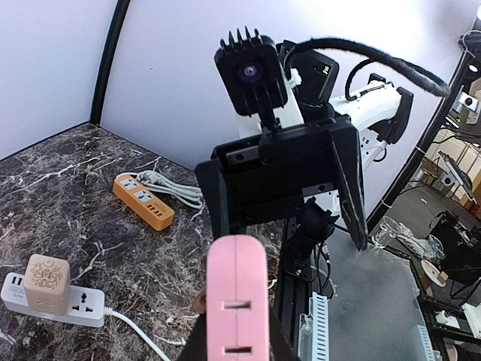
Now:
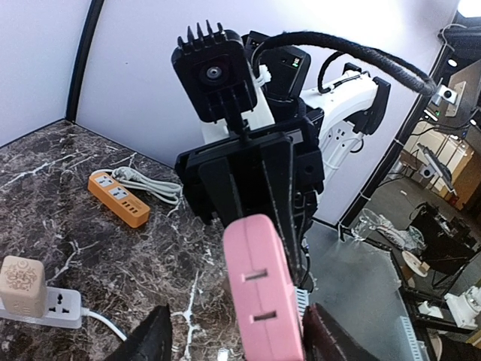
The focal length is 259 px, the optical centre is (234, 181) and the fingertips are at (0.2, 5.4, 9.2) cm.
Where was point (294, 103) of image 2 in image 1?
[323, 108]
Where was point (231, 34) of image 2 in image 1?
[265, 39]
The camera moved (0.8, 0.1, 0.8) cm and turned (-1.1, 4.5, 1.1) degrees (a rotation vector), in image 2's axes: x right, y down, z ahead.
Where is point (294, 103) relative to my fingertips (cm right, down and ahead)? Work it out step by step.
Same point in image 1: (323, 108)
Lens distortion: small
Without the rotation = (323, 108) rotated by (1.1, -4.5, -1.1) degrees = (300, 103)
Disparity in x = 300 - 294 = 6 px, too small to triangulate
Depth ≈ 23.8 cm
Right of the camera ≈ 5.8 cm
Down from the camera ≈ -7.6 cm
Offset = (right, down, depth) - fingertips = (5.8, -7.6, 23.8) - (0.2, 5.4, 9.2) = (5.6, -13.0, 14.6) cm
Between the fingers? no
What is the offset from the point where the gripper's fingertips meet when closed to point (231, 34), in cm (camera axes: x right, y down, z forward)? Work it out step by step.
Same point in image 1: (265, 39)
Lens distortion: too large to triangulate
Depth ≈ 11.0 cm
Right of the camera ≈ -0.1 cm
Down from the camera ≈ -7.0 cm
Offset = (right, down, depth) - fingertips = (-0.1, -7.0, 11.0) - (0.2, 5.4, 9.2) = (-0.3, -12.4, 1.8) cm
Between the fingers? no
